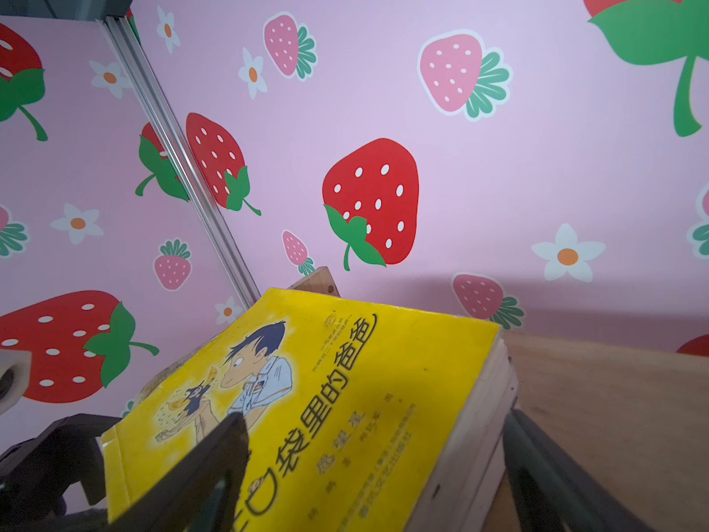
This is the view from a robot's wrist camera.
**Question:** What's the range from the camera to the spot at pixel x=637, y=421 (millimeters)?
**Answer:** 120 mm

**Question:** From this vantage point, how far off is the spot at pixel x=387, y=39 (millimeters)?
**Answer:** 321 mm

**Question:** Determine the distance from the spot at pixel x=304, y=24 to the spot at pixel x=637, y=421. [millimeters]
**Answer:** 470 mm

**Question:** Depth-wise, which is further back, the spot at pixel x=59, y=500 or the spot at pixel x=37, y=403?
**Answer:** the spot at pixel x=37, y=403

**Question:** Compute the depth of the spot at pixel x=514, y=463 in camera coordinates. [millimeters]
**Answer:** 86 mm

**Question:** In this picture, how far from the camera is the spot at pixel x=304, y=24 (millimeters)?
**Answer:** 377 mm

**Question:** What depth would a depth sensor at the camera report for the spot at pixel x=615, y=428 (millimeters)?
**Answer:** 121 mm

